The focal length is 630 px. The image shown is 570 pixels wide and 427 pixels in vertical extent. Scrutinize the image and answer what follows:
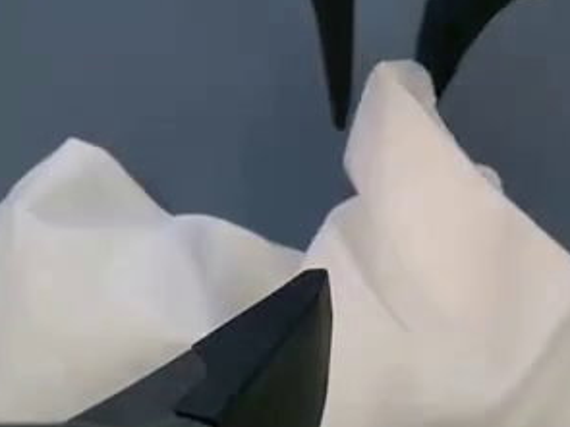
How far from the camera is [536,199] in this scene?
25.5cm

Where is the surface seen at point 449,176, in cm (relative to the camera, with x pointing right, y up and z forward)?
(5.4, 1.2, 19.9)

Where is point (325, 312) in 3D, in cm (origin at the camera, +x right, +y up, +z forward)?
(0.7, -1.5, 9.7)

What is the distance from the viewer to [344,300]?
19.1cm

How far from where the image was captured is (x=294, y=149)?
0.955 feet

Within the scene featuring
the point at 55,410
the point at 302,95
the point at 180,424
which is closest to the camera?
the point at 180,424

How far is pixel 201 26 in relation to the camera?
0.355 meters

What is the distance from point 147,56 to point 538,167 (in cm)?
20.7

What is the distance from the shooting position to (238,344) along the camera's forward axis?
3.09 inches

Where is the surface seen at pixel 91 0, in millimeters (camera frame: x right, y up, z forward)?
(-108, 121, 376)

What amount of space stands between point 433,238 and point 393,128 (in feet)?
0.134

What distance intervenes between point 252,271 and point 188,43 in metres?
0.169

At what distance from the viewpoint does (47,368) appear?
21.5cm

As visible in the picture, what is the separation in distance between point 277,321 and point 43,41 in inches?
12.48

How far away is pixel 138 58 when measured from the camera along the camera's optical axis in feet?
1.119

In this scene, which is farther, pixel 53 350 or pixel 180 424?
pixel 53 350

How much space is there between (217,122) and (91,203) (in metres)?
0.080

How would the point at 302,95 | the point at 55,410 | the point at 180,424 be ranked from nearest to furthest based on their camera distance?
1. the point at 180,424
2. the point at 55,410
3. the point at 302,95

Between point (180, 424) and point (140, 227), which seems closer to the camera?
point (180, 424)

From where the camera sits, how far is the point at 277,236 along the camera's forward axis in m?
0.263

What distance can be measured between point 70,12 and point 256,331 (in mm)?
335

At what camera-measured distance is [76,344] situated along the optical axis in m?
0.216
